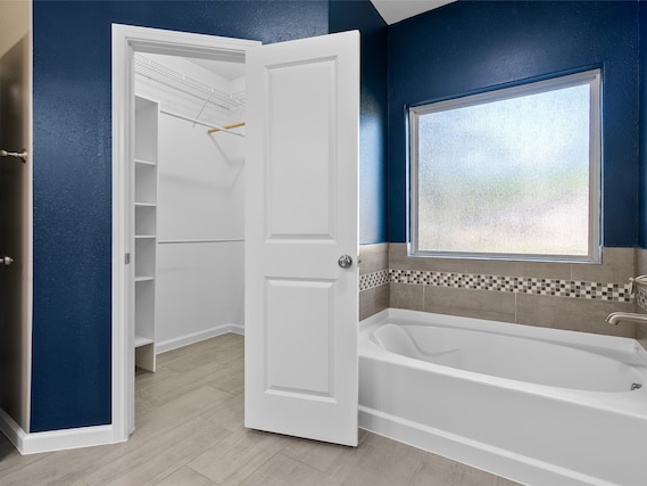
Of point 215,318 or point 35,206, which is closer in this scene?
point 35,206

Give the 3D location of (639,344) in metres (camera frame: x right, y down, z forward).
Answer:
(1.70, 0.54, 1.94)

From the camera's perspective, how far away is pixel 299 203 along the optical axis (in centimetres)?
182

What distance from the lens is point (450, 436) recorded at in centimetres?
172

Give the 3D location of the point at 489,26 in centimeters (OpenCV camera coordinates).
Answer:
(109, -142, 238)

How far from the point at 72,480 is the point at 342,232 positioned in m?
1.59

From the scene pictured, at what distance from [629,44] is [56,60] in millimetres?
2990

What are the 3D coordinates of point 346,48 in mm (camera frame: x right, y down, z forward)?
(108, -927, 1721)

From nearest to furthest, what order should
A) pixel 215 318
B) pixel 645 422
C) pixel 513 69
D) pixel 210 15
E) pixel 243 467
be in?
pixel 645 422
pixel 243 467
pixel 210 15
pixel 513 69
pixel 215 318

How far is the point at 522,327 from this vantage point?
2.30m

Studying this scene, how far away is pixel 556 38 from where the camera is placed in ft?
7.15

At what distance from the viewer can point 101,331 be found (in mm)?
1815

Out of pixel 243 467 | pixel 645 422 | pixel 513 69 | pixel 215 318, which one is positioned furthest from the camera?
pixel 215 318

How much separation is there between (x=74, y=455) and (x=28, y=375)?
0.44 meters

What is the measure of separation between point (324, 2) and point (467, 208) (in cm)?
160

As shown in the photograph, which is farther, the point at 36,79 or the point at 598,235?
the point at 598,235

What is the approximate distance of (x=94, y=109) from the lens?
1.78 meters

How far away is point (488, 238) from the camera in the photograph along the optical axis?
251cm

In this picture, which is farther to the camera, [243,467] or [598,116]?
[598,116]

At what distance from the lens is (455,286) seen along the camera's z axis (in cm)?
254

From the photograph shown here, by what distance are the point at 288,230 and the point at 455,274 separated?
134 centimetres

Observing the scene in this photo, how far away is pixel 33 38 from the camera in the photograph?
170 centimetres

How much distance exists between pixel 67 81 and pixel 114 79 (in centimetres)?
21
